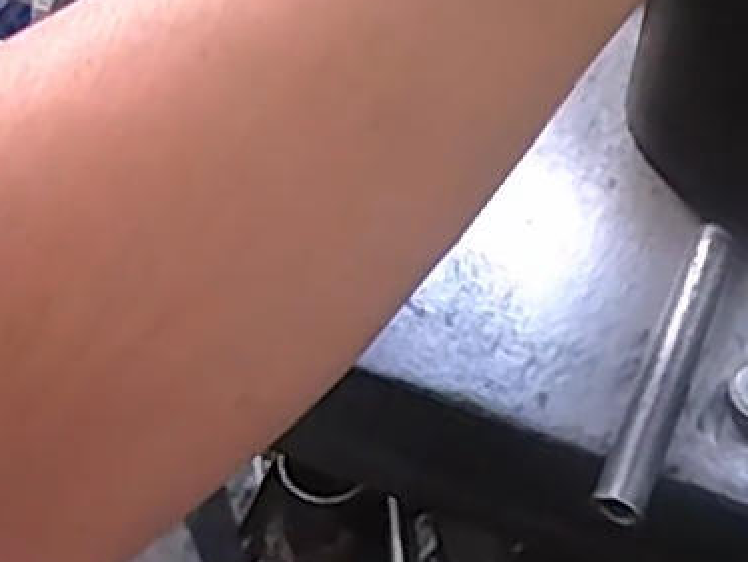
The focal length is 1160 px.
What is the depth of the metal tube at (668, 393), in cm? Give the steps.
Edge pixels: (720, 226), (611, 520)
Actual size ≈ 13.1 cm
Apparent size = √((720 - 611)² + (520 - 226)²) = 314 px
Depth = focal length × actual size / apparent size = 1160 × 13.1 / 314 = 48.4 cm
